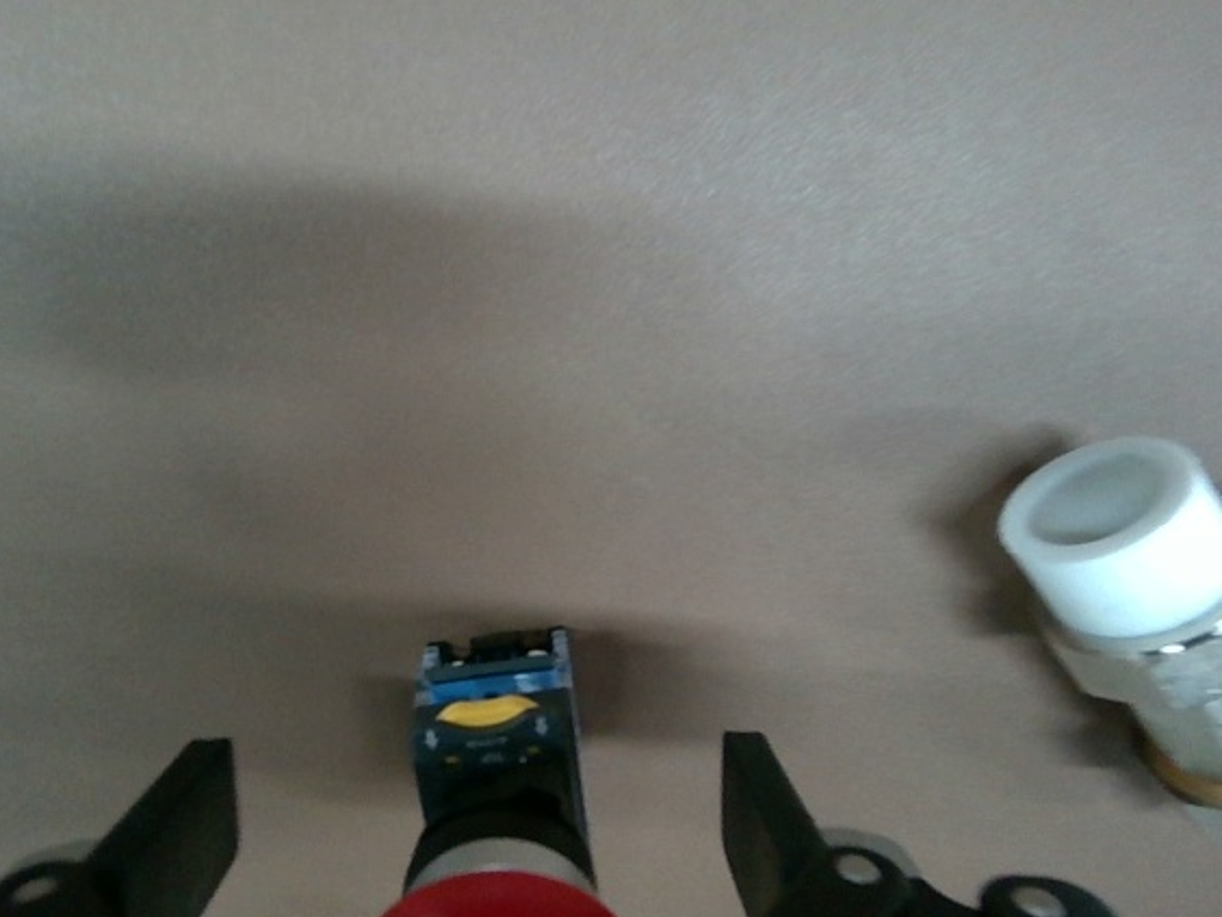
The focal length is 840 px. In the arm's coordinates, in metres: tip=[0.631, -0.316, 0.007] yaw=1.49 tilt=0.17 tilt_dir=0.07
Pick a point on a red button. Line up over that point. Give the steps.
Red button: pixel (495, 775)
Spot straight below the gripper: (485, 704)
Gap right in the image: about 0.003 m
Gap up in the image: about 0.011 m (measured in the arm's xy plane; from this camera angle, the point appears below the landing spot)
Image right, in the arm's axes = (cos(yaw), sin(yaw)) = (cos(1.49), sin(1.49)) = (0.081, 0.997)
Image up, in the arm's axes = (-sin(yaw), cos(yaw)) = (-0.997, 0.081)
Move = gap right * image right + gap up * image up = 0.003 * (0.081, 0.997) + 0.011 * (-0.997, 0.081) = (-0.011, 0.004) m
Target = tip + move = (0.631, -0.316) + (-0.011, 0.004) = (0.620, -0.312) m
Length of the move = sqrt((-0.011)^2 + 0.004^2) = 0.012 m
Already lined up (within 0.02 m)? 0.012 < 0.02, so yes
